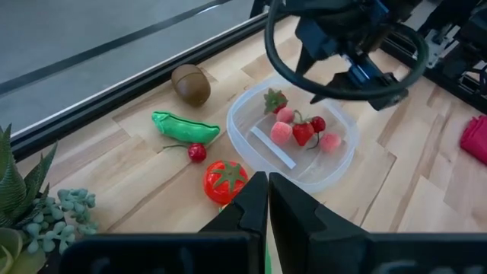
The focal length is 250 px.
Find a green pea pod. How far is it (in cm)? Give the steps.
Position in the image: (192, 132)
Opposite edges: (153, 120), (214, 137)
Size in the image = √((214 - 153)² + (137 - 120)²) = 63 px
Real size ≈ 8.5 cm
Depth = focal length × real size / size in the image = 250 × 8.5 / 63 = 33.7 cm
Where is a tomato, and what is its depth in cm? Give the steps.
Position in the image: (225, 178)
Opposite edges: (208, 196), (237, 164)
Size in the image = √((237 - 208)² + (196 - 164)²) = 43 px
Real size ≈ 4.9 cm
Depth = focal length × real size / size in the image = 250 × 4.9 / 43 = 28.5 cm
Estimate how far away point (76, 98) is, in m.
1.283
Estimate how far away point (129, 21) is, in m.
1.722
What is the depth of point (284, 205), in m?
0.076
